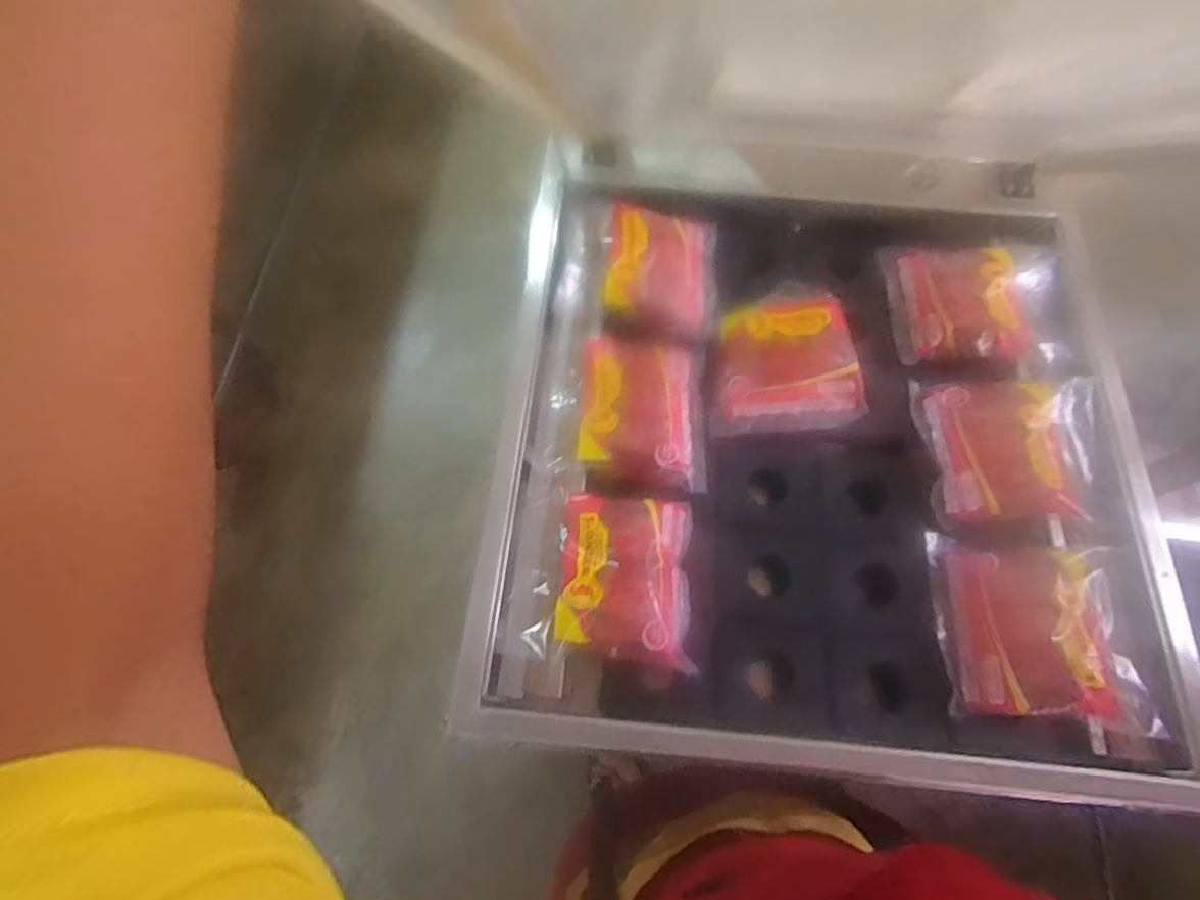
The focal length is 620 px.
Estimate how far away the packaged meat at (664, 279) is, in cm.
61.4
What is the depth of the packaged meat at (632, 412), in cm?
57.3
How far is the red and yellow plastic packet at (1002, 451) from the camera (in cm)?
54.8
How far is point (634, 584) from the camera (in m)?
0.488
